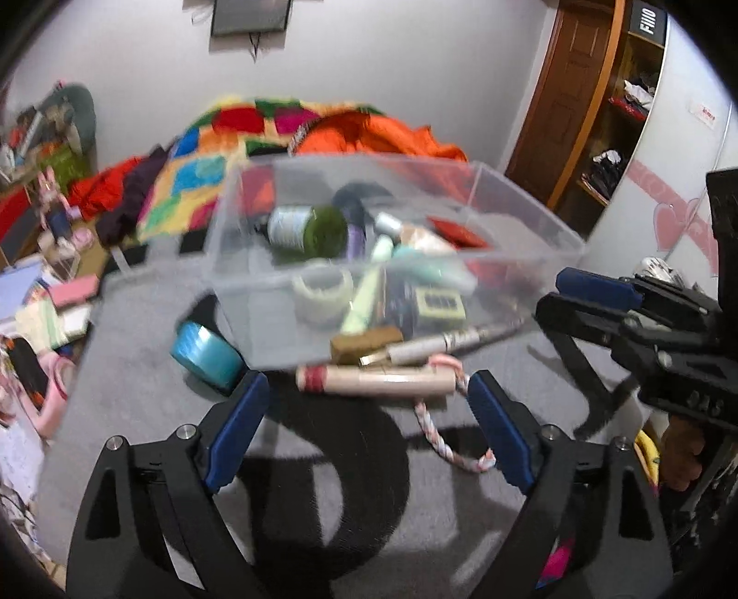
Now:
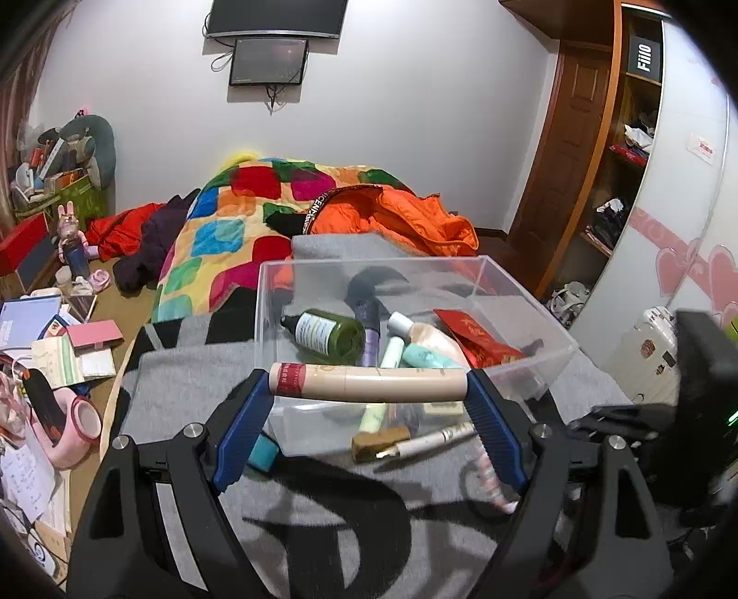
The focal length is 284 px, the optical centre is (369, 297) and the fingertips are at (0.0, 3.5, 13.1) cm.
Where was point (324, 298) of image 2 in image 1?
[304, 203]
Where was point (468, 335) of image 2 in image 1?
[465, 240]
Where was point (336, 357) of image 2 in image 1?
[313, 253]
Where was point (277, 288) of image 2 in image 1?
[252, 197]
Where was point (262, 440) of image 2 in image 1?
[220, 345]
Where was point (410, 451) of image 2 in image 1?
[403, 356]
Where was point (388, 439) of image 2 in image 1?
[376, 341]
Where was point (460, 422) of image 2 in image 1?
[462, 328]
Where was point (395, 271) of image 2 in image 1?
[383, 188]
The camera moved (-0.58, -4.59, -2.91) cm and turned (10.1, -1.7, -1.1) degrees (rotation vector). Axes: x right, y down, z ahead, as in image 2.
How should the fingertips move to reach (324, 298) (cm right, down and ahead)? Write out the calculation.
In image 1: (304, 203)
Lens distortion: too large to triangulate
Depth ≈ 28.9 cm
Right of the camera = (x - centre x) × depth / focal length = (324 - 369) × 28.9 / 284 = -4.6 cm
Down from the camera = (y - centre y) × depth / focal length = (298 - 297) × 28.9 / 284 = 0.1 cm
Offset = (right, down, depth) - fingertips = (-4.6, 0.1, 28.9) - (0.0, 3.5, 13.1) = (-4.6, -3.4, 15.8) cm
Between the fingers? no
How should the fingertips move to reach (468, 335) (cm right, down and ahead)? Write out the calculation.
In image 1: (465, 240)
Lens distortion: too large to triangulate
Depth ≈ 28.1 cm
Right of the camera ≈ 10.4 cm
Down from the camera ≈ 4.0 cm
Offset = (right, down, depth) - fingertips = (10.4, 4.0, 28.1) - (0.0, 3.5, 13.1) = (10.4, 0.5, 15.0) cm
Between the fingers? no
